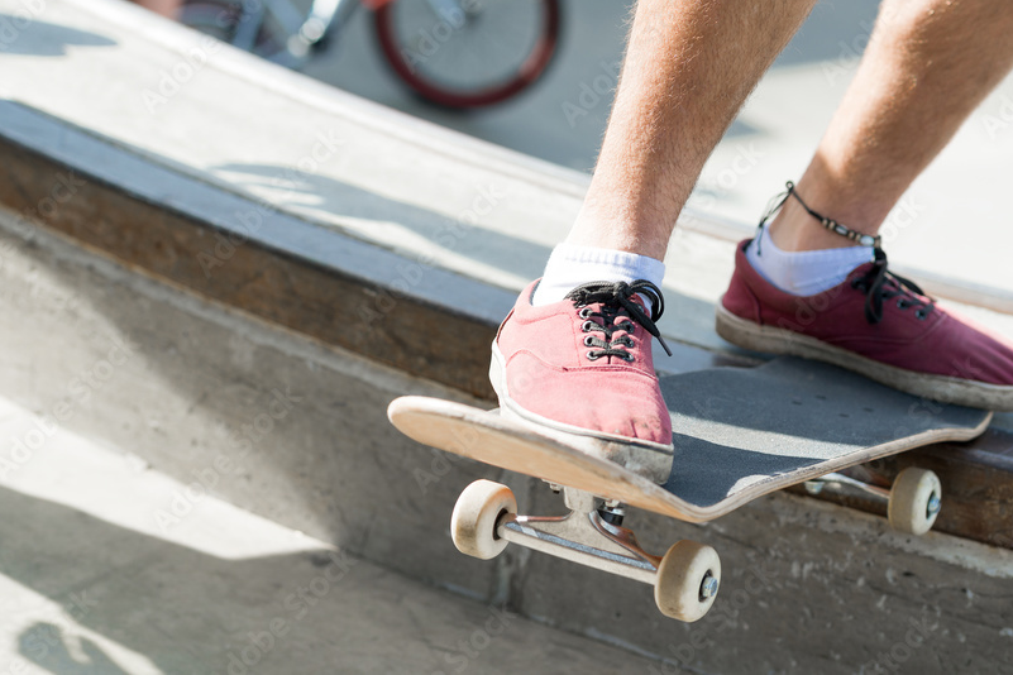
which one is more distant the white sock at (x=592, y=271) or the ankle bracelet at (x=818, y=218)
=> the ankle bracelet
need distance the ankle bracelet at (x=818, y=218) to the white sock at (x=592, y=271)
Roughly is fine. Say it as you would aloud.
=> twenty-nine centimetres
Find the depth of the surface at (x=281, y=454). Roughly is fine. Say it as you would aloud.
=> one hundred seventy-one centimetres
What's the extra depth of the maroon sneaker at (x=882, y=336) beyond the skateboard at (x=707, y=464)? Roughly is fine. Say it as you would aloud.
=> twenty-two centimetres
Give me the range from the camera to the surface at (x=44, y=202). Roughly is fine. Say it as you would aloud.
=> one hundred seventy-six centimetres
Does the surface at (x=65, y=537) fall at a range of less than 300 centimetres from the camera? Answer yes or no.
=> yes
From the viewpoint of this shot, is the surface at (x=859, y=320) under 200 centimetres away? Answer yes or no.
=> yes
